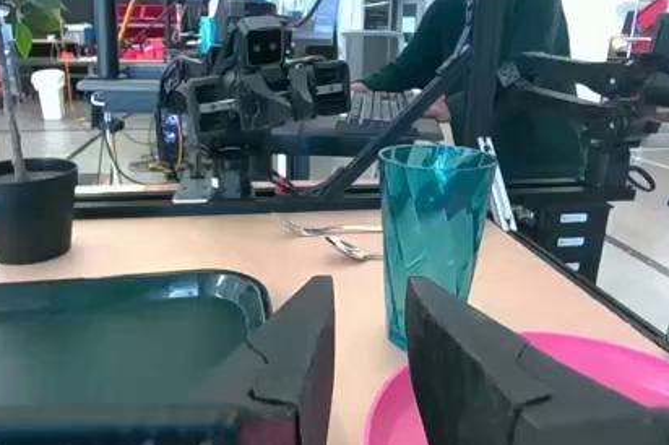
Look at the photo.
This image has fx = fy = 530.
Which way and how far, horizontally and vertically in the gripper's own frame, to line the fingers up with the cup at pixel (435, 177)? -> right: 6.6 centimetres and down: 4.9 centimetres
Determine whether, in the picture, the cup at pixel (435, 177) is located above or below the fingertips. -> above
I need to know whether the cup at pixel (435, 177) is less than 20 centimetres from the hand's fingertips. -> no
